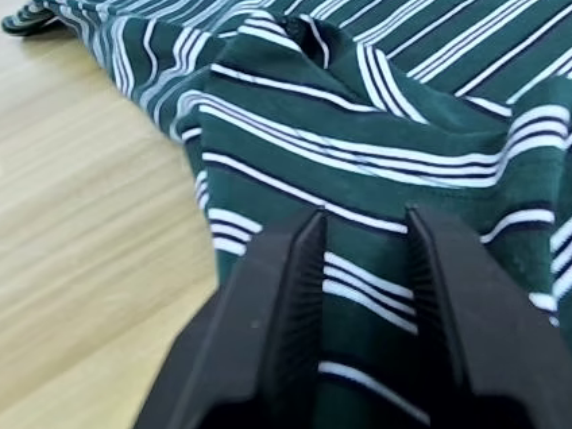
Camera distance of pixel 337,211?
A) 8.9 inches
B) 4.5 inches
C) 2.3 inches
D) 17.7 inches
B
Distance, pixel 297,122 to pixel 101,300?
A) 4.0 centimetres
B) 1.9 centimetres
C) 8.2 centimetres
C
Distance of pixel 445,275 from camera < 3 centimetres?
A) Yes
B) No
B
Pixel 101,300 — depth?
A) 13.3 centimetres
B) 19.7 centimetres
A
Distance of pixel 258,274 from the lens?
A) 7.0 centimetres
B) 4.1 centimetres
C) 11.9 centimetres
A
